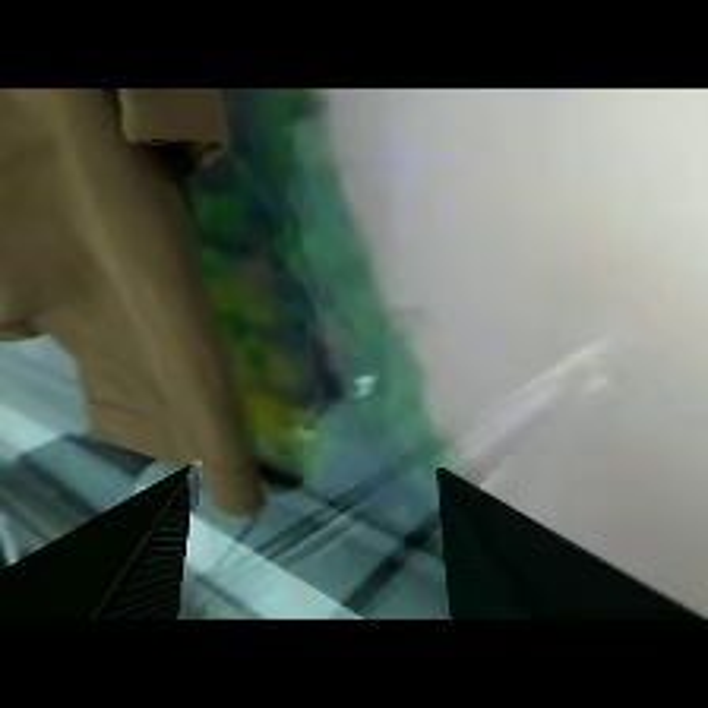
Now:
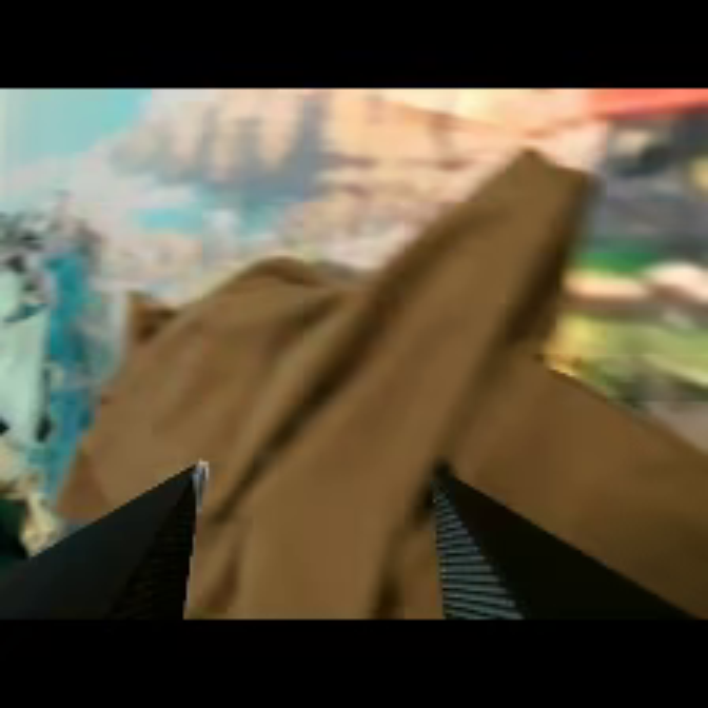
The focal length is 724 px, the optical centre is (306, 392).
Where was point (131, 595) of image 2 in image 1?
on the gripper
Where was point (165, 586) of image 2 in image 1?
on the gripper
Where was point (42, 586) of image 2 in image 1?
on the gripper
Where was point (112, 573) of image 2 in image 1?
on the gripper
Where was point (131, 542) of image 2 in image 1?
on the gripper
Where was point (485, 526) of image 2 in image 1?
on the gripper
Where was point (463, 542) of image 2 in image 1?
on the gripper
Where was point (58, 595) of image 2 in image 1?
on the gripper
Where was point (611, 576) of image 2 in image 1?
on the gripper
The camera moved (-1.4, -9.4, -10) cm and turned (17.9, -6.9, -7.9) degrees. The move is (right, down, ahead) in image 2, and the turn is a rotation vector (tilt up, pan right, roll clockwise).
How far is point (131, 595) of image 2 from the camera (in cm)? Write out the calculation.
Same point in image 1: it moves with the camera, so can't triangulate
Depth by eye: about 14.5 cm
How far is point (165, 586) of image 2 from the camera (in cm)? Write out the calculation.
Same point in image 1: it moves with the camera, so can't triangulate
Depth by eye: about 16.9 cm
